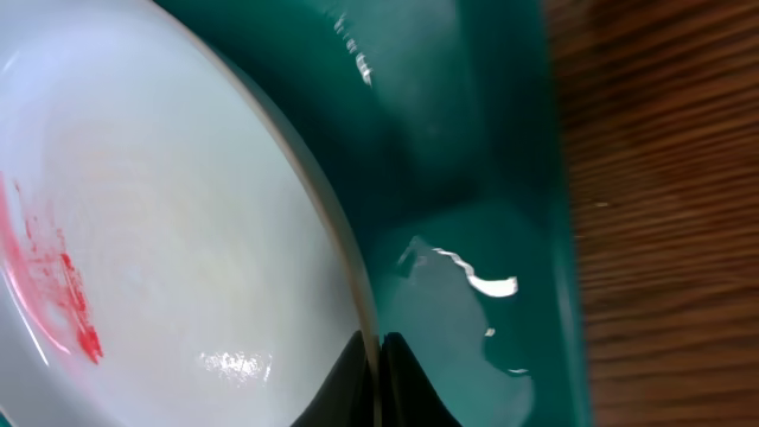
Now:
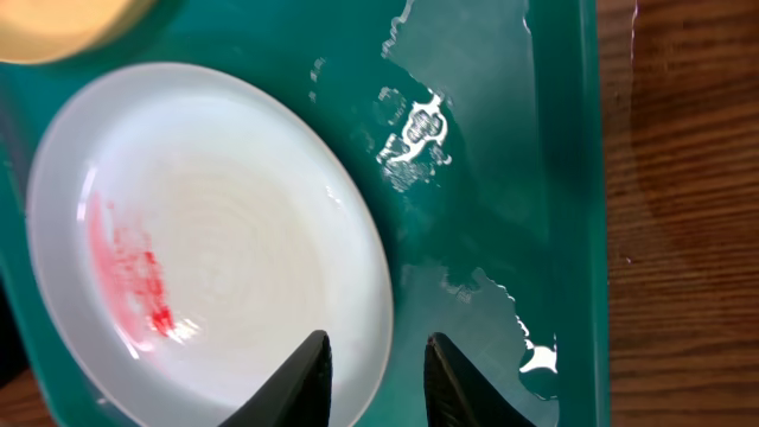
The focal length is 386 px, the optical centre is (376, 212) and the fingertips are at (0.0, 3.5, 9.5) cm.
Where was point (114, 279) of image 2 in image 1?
[31, 282]
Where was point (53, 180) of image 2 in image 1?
out of view
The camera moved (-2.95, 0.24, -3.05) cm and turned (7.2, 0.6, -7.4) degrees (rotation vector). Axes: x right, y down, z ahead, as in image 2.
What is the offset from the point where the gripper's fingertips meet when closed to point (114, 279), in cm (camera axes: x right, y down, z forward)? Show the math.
In image 1: (31, 282)
Lens distortion: small
With the camera's turn undone = (31, 282) rotated by (-7.2, -0.6, 7.4) degrees = (6, 287)
Parallax in x = 6 - 114 = -108 px
Pixels from centre = 6 - 376 = -370 px
Depth = (focal length * move right - pixels from centre * move ahead) / parallax = (386 * (-2.95) - (-370) * (-3.05)) / (-108) = (-1138.7 - 1128.5) / (-108) = -2267.2 / (-108) = 21.0 cm
Right of the camera: about -14.4 cm
Down from the camera: about 3.7 cm
From the fingertips = (right, down, depth) - fingertips = (-14.4, 3.7, 21.0) - (0.0, 3.5, 9.5) = (-14.4, 0.2, 11.5) cm
Is that point where the fingertips would close? no
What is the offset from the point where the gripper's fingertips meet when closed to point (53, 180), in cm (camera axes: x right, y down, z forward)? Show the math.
In image 1: out of view, so can't triangulate
Estimated depth: about 18.8 cm
Right of the camera: about -15.9 cm
Down from the camera: about -1.5 cm
From the fingertips = (right, down, depth) - fingertips = (-15.9, -1.5, 18.8) - (0.0, 3.5, 9.5) = (-15.9, -5.0, 9.3) cm
Is that point where the fingertips would close? no
